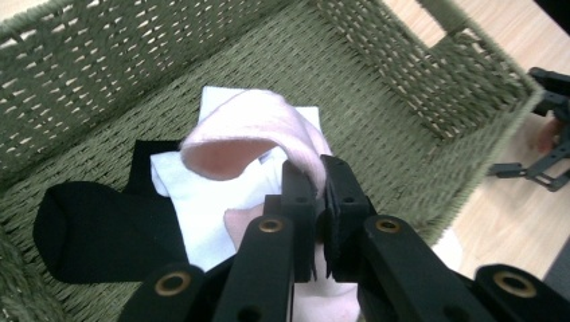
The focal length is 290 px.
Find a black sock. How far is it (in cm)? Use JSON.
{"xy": [101, 228], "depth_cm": 22.8}
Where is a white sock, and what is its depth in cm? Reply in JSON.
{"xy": [195, 201], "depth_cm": 24.0}
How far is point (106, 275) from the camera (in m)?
0.227
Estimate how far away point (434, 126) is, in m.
0.324
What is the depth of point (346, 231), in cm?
7.9
